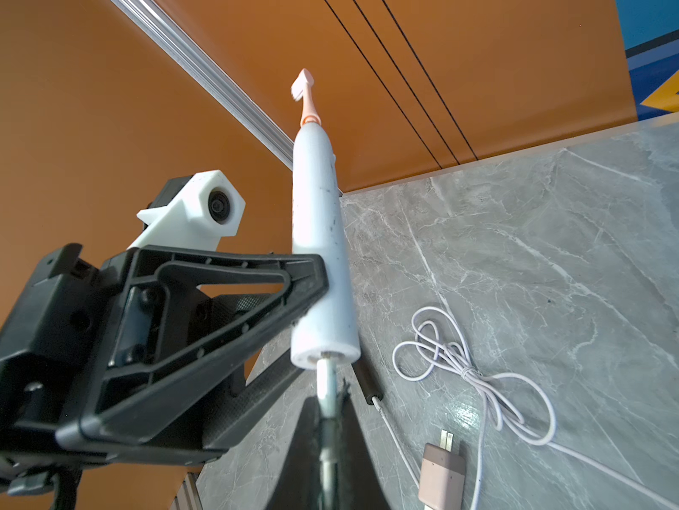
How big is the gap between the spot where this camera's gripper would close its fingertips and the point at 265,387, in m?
0.035

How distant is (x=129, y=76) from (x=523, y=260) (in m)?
0.756

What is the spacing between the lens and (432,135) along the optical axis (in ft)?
1.735

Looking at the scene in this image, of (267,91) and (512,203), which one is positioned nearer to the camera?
(512,203)

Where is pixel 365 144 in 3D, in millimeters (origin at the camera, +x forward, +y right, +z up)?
(624, 55, 226)

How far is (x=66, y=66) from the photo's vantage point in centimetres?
49.2

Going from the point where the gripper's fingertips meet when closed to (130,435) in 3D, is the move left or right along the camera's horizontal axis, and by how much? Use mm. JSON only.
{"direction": "left", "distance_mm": 61}

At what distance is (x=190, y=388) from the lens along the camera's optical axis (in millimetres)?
90

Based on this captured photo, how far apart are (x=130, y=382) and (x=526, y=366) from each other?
347 millimetres

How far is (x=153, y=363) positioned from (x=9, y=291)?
2.012 ft

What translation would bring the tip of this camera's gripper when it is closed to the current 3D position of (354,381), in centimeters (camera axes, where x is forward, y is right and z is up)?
(34.8, 2.5, -13.2)

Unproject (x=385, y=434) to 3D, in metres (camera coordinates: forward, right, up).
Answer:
(0.371, 0.058, -0.213)

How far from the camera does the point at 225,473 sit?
21.38 inches

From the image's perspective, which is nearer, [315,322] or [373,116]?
[315,322]

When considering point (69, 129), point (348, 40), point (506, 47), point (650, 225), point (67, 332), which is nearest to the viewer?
point (67, 332)

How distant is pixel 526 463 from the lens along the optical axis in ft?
0.888

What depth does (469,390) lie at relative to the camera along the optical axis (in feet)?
1.086

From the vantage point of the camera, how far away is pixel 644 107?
1.189 feet

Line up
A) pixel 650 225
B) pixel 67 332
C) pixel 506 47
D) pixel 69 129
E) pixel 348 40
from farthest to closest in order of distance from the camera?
pixel 69 129
pixel 348 40
pixel 506 47
pixel 650 225
pixel 67 332

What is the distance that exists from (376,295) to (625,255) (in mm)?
312

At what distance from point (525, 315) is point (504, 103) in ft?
0.950

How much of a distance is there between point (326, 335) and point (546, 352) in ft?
0.995

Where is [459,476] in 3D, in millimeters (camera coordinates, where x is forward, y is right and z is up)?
(283, 114, -198)

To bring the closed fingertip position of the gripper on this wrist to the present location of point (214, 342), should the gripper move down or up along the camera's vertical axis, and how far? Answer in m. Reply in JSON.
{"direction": "up", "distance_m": 0.022}

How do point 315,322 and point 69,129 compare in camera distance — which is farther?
point 69,129

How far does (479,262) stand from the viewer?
1.322 ft

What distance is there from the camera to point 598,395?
261 millimetres
